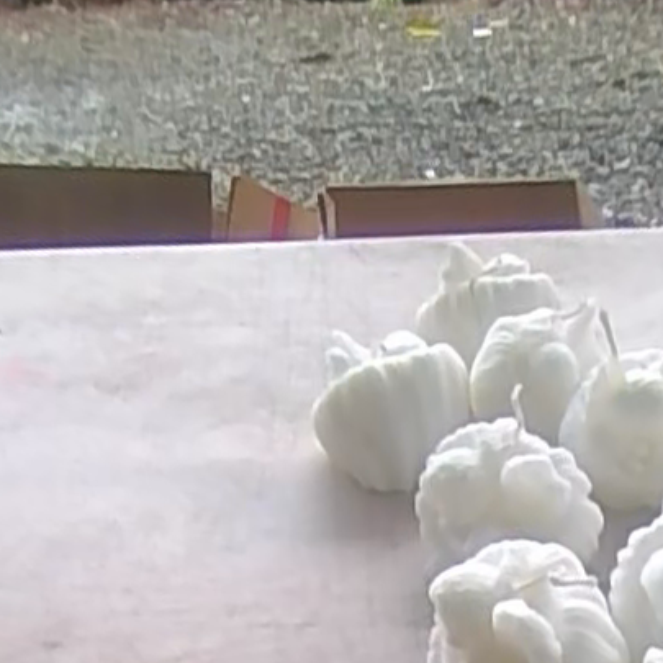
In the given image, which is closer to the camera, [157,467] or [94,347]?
[157,467]

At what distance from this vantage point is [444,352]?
0.494 m

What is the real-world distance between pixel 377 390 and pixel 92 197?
30.11 inches

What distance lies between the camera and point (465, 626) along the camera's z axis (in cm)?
35.2

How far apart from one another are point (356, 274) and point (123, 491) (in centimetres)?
25.2

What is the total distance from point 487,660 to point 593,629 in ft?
0.119

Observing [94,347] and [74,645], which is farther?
[94,347]

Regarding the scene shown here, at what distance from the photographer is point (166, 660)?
0.405 metres

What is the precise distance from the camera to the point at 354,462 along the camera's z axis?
0.491m

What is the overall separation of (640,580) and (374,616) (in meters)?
0.106

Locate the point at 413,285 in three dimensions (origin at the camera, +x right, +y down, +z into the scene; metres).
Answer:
(0.050, -0.028, 0.692)

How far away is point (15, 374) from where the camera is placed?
1.990ft

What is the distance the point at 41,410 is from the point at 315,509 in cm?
16.5

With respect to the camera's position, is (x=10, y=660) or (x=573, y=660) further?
(x=10, y=660)

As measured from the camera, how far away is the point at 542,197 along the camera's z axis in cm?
126.5

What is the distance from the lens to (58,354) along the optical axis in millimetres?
621

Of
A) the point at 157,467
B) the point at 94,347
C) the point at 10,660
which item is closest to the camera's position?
the point at 10,660

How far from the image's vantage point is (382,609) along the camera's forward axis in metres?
0.424

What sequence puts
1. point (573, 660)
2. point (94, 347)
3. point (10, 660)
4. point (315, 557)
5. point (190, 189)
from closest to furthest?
point (573, 660), point (10, 660), point (315, 557), point (94, 347), point (190, 189)

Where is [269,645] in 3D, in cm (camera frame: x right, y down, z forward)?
(-2.3, 11.4, 40.8)

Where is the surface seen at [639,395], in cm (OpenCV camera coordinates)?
(12.3, 2.5, 44.8)

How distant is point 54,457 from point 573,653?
287 mm

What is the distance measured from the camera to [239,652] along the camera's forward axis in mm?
407
